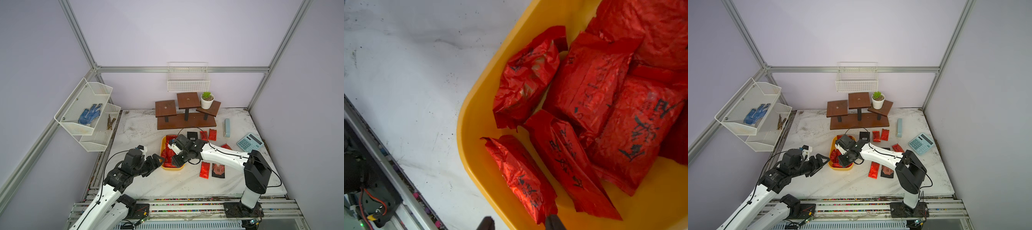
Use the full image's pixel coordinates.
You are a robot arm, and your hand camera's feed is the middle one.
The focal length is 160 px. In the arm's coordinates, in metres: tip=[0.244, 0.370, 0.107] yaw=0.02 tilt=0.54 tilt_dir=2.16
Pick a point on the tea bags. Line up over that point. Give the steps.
Tea bags: pixel (637, 124)
Going straight down, the gripper lands at: (532, 202)
Offset right in the image ~ 0.078 m
Offset up in the image ~ 0.057 m
Image right, in the arm's axes = (cos(yaw), sin(yaw)) = (cos(0.02), sin(0.02)) = (1.000, 0.020)
Image up, in the arm's axes = (-sin(yaw), cos(yaw)) = (-0.020, 1.000)
Move = offset right * image right + offset up * image up = 0.078 * (1.000, 0.020) + 0.057 * (-0.020, 1.000) = (0.077, 0.059) m
Target = tip + move = (0.244, 0.370) + (0.077, 0.059) = (0.321, 0.429) m
Length of the move = sqrt(0.077**2 + 0.059**2) = 0.097 m
Lined up already (within 0.02 m)? 0.097 >= 0.02, so no
